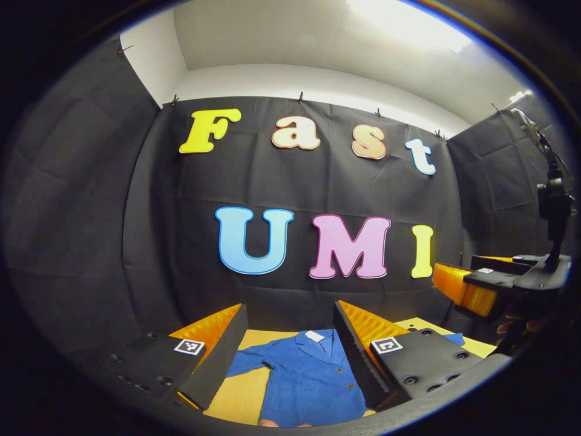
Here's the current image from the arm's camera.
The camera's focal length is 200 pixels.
please estimate depth for pixel x=389, y=291
Tell me briefly.

Depth: 71.7 cm.

If you measured straight from pixel x=348, y=284 to pixel x=257, y=183 with a ruler, what would you get? Tell me briefly.

Best guess: 61.1 cm.

What is the distance between pixel x=262, y=315 and pixel x=389, y=291, measured point to point? Tell me briefly.

Close to 56.4 cm.

Looking at this photo, what's the depth of pixel x=328, y=124? Tell me briefly.

It's about 83.8 cm away.

what depth is pixel x=257, y=183 at
Tell me briefly.

76.9 cm from the camera.

